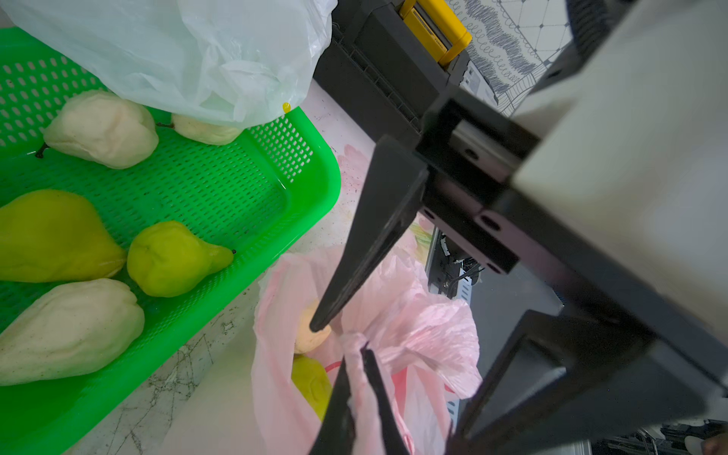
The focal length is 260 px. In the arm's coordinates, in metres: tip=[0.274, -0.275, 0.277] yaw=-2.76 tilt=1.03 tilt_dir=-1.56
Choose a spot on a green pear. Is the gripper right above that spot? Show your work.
Green pear: at (311, 384)
Going straight down, the gripper lands at: (242, 359)
Offset right in the picture ~ 0.065 m
Offset up in the picture ~ -0.023 m
Picture right, in the arm's axes = (cos(yaw), sin(yaw)) = (cos(-2.76), sin(-2.76)) = (-0.928, -0.372)
Picture up, in the arm's axes = (-sin(yaw), cos(yaw)) = (0.372, -0.928)
Move = offset right * picture right + offset up * picture up = 0.065 * (-0.928, -0.372) + (-0.023) * (0.372, -0.928) = (-0.069, -0.003) m
Target = tip + move = (0.274, -0.275) + (-0.069, -0.003) = (0.205, -0.278) m
Length of the move = sqrt((-0.069)**2 + (-0.003)**2) = 0.069 m
Lined up (within 0.02 m)? 0.069 >= 0.02, so no
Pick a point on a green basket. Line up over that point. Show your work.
Green basket: at (236, 189)
Going straight down, the gripper lands at: (242, 359)
Offset right in the picture ~ -0.047 m
Offset up in the picture ~ 0.198 m
Picture right, in the arm's axes = (cos(yaw), sin(yaw)) = (cos(-2.76), sin(-2.76)) = (-0.928, -0.372)
Picture up, in the arm's axes = (-sin(yaw), cos(yaw)) = (0.372, -0.928)
Move = offset right * picture right + offset up * picture up = -0.047 * (-0.928, -0.372) + 0.198 * (0.372, -0.928) = (0.117, -0.166) m
Target = tip + move = (0.274, -0.275) + (0.117, -0.166) = (0.391, -0.441) m
Length of the move = sqrt(0.117**2 + (-0.166)**2) = 0.203 m
Lined up before the move (within 0.02 m)? 0.203 >= 0.02, so no
